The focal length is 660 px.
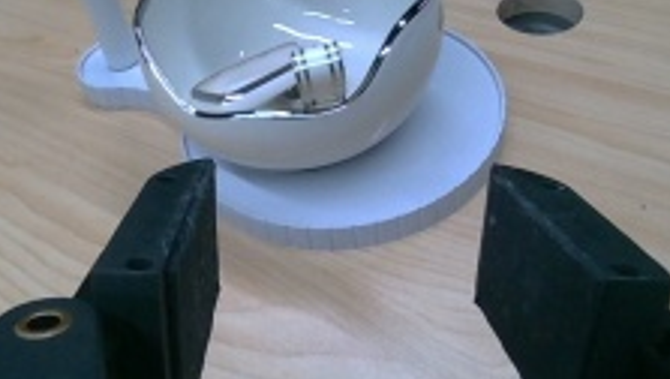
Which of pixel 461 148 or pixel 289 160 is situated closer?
pixel 289 160

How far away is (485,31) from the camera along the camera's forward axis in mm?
398

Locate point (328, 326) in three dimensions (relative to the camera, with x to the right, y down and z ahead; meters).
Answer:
(-0.003, 0.057, 0.273)

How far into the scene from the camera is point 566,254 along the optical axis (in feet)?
0.26

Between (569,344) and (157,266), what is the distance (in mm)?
50

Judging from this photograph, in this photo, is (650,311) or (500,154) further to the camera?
(500,154)

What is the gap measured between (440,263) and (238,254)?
9.2 cm

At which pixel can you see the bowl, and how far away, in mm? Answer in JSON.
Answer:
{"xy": [298, 115], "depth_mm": 256}

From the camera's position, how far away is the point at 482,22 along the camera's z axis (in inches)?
15.93

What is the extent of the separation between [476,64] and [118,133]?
0.668ft

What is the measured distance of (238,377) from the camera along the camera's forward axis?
0.855 ft

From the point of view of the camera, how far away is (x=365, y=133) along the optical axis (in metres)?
0.27

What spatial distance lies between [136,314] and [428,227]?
23.8 cm

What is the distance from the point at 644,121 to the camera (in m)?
0.33

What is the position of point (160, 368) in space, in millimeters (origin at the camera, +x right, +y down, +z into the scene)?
(-20, 21, 74)

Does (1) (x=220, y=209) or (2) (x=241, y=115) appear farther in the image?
(1) (x=220, y=209)

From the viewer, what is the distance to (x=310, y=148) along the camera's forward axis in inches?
10.65

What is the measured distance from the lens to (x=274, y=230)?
29.8 cm
